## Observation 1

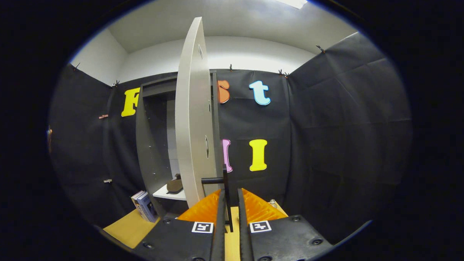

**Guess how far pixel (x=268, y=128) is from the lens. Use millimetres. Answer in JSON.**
{"result_mm": 1103}

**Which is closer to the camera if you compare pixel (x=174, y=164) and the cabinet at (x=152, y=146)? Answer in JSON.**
{"result": "cabinet at (x=152, y=146)"}

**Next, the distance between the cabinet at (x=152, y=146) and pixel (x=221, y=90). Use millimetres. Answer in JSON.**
{"result_mm": 781}

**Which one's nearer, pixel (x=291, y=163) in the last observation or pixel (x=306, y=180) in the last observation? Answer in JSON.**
{"result": "pixel (x=306, y=180) in the last observation"}

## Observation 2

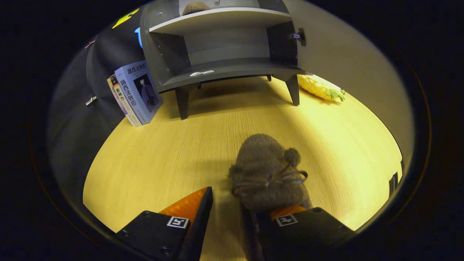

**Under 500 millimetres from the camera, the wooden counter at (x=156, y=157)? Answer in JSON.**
{"result": true}

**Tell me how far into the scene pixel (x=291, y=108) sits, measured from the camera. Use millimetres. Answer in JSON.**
{"result_mm": 312}

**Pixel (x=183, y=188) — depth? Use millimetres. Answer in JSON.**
{"result_mm": 181}

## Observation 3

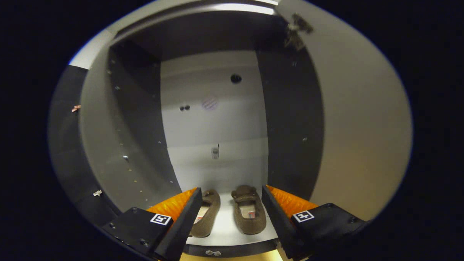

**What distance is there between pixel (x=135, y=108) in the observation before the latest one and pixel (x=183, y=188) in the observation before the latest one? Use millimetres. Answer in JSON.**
{"result_mm": 349}

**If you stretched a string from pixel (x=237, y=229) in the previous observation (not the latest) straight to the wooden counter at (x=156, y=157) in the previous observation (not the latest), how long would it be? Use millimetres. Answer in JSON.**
{"result_mm": 238}

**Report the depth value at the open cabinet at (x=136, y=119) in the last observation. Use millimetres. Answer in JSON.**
{"result_mm": 248}

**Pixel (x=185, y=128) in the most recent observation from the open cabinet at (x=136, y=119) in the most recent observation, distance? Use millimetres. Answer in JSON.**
{"result_mm": 166}

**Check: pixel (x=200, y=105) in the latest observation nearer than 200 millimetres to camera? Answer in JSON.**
{"result": false}

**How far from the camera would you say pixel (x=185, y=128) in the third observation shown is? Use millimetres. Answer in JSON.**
{"result_mm": 388}

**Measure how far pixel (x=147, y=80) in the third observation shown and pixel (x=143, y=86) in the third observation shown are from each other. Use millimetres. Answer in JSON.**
{"result_mm": 30}

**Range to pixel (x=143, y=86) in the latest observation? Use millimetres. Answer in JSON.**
{"result_mm": 270}

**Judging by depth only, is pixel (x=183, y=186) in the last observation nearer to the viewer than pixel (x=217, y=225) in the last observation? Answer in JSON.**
{"result": false}

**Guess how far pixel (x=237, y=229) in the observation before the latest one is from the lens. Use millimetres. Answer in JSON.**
{"result_mm": 117}

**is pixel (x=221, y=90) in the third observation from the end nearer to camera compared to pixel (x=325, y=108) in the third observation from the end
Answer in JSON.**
{"result": false}

